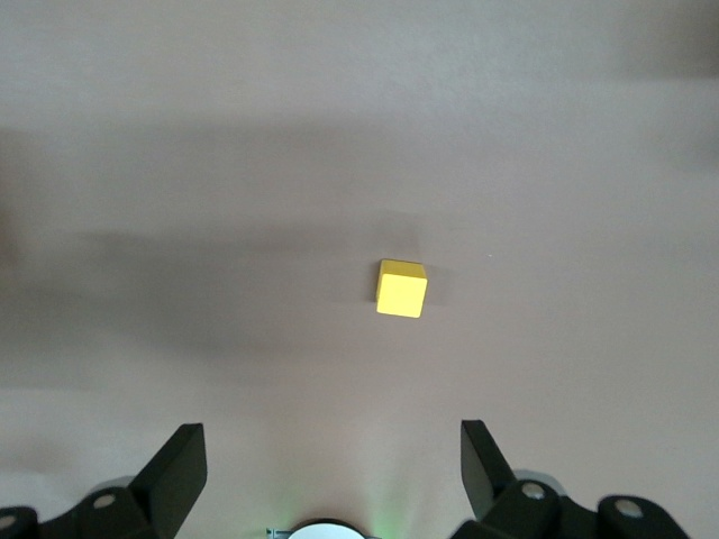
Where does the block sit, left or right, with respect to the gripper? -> right
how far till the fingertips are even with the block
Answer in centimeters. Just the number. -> 32.5
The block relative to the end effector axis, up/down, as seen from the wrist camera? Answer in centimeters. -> 0.3 up
